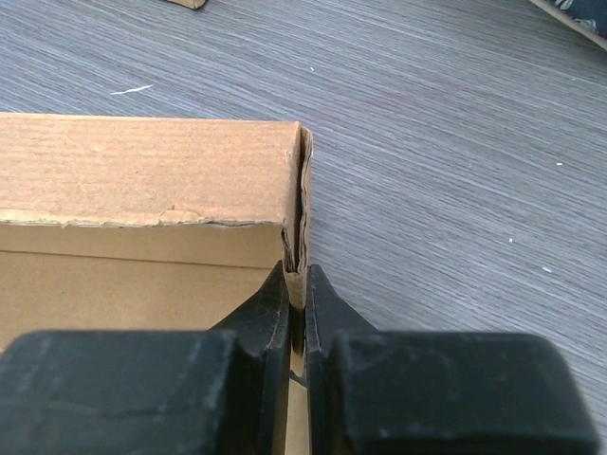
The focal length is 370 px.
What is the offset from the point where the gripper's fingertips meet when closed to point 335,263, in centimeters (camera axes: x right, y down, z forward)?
(1.8, 0.0, 3.6)

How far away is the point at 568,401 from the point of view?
31mm

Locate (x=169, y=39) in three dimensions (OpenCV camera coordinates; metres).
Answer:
(-0.090, -0.124, 0.243)

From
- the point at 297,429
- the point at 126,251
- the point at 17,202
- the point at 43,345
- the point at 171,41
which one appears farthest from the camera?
the point at 171,41

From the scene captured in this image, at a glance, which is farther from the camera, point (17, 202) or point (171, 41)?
point (171, 41)

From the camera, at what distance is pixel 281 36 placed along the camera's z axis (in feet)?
0.794

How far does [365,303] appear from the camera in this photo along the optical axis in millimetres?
178

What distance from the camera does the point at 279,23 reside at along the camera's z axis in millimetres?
246

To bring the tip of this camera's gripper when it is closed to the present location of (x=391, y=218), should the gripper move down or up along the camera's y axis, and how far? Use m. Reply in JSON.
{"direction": "up", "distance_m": 0.022}

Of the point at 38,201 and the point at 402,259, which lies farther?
the point at 402,259

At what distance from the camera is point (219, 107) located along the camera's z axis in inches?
8.73

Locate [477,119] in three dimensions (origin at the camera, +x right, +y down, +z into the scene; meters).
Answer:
(0.101, -0.063, 0.216)

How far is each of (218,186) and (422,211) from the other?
132mm

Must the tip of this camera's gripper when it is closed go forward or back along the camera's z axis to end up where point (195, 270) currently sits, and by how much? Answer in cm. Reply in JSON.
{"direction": "forward", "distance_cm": 2.5}

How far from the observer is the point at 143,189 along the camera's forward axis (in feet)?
0.297

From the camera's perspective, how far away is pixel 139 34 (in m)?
0.245

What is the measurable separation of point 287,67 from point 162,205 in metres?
0.174

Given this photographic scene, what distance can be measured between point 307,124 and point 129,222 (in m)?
0.150

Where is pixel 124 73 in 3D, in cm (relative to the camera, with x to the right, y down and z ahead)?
(-11.4, -9.7, 23.3)

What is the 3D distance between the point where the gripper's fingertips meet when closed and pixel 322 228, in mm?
48

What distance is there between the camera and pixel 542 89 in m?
0.223

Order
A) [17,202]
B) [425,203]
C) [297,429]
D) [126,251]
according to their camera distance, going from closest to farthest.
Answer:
[17,202] → [297,429] → [126,251] → [425,203]

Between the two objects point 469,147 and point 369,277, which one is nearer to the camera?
point 369,277

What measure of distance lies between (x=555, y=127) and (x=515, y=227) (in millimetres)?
71

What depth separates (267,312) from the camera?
0.093m

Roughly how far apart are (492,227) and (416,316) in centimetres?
6.3

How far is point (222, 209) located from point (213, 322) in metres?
0.097
